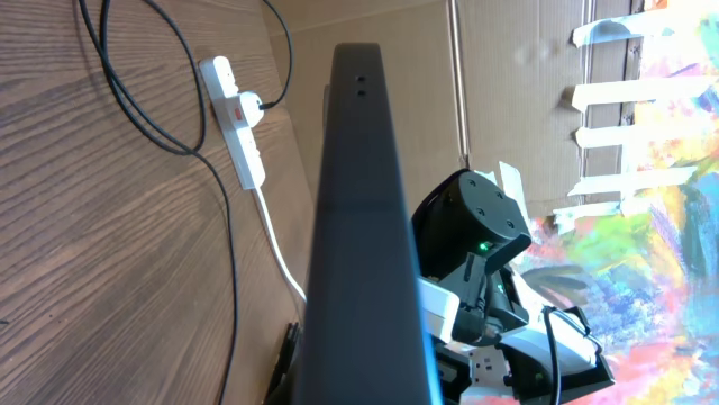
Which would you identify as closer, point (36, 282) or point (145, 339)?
point (145, 339)

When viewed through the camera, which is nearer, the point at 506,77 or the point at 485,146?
the point at 506,77

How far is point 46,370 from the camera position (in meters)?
0.249

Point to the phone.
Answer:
[360,225]

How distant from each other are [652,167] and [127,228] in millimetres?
1199

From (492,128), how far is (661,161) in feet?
1.555

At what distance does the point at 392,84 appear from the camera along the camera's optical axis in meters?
0.903

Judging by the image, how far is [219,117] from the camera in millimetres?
552

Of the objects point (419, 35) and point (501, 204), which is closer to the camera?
point (501, 204)

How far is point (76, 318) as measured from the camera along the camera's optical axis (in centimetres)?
27.6

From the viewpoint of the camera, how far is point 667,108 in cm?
91.2

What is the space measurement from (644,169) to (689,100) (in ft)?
0.618

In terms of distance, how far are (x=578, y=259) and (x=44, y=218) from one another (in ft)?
4.089

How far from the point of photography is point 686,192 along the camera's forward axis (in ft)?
3.300

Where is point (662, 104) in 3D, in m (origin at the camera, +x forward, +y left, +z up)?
(0.908, -0.758, 0.249)

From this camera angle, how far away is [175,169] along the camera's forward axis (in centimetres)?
43.1

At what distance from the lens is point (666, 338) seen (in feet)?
3.966

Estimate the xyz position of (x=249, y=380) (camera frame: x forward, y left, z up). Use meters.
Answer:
(0.521, 0.159, -0.254)
